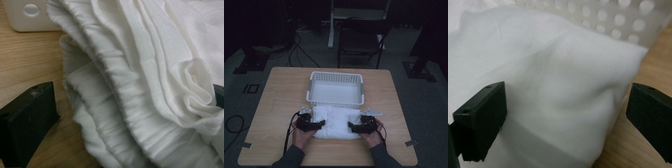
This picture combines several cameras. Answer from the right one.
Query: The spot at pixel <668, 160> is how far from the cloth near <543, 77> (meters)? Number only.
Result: 0.077
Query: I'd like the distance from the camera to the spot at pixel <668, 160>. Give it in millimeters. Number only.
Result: 71
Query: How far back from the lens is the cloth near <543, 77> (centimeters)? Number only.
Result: 10.2
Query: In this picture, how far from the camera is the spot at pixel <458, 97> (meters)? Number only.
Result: 0.102
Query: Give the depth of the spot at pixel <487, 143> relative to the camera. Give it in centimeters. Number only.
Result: 7.4
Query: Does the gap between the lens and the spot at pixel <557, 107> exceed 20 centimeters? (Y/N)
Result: N
